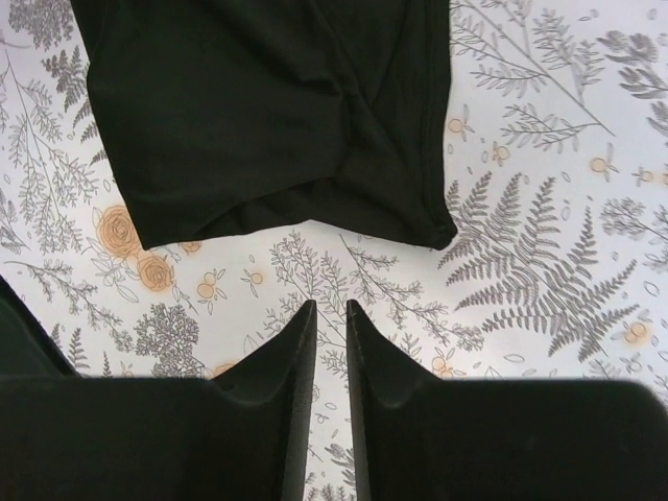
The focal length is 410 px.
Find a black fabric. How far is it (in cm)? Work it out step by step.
Location: (252, 115)
Edges: (98, 124), (443, 124)
Apparent size = 443 - 98 = 345 px
Real size ≈ 23.8 cm
Distance from the camera = focal length · real size / apparent size = 410 · 23.8 / 345 = 28.3 cm
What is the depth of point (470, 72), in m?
0.250
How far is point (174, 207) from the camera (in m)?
0.282
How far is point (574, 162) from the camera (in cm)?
24.7
